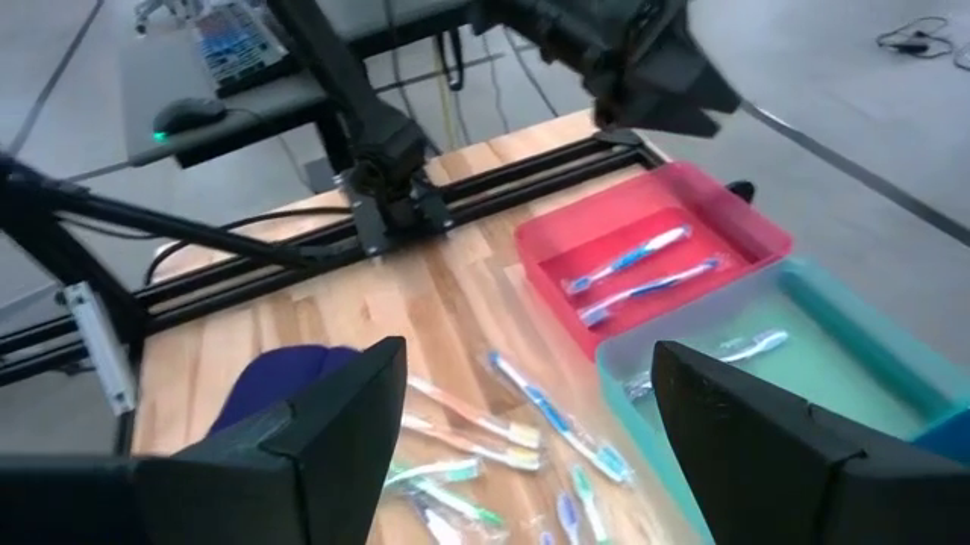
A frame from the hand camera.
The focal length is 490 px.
| the blue-accented toothbrush seen at (537, 398) forward offset from the jaw tips along the gripper's pointing direction (centimetres) | 32.5 |
| the blue-accented toothbrush seen at (537, 398) sideways distance from gripper (centimetres; count right as positive) | 4.2 |
| vertical end effector jog to the blue-accented toothbrush seen at (537, 398) in wrist frame (centimetres; count up as positive) | -23.6 |
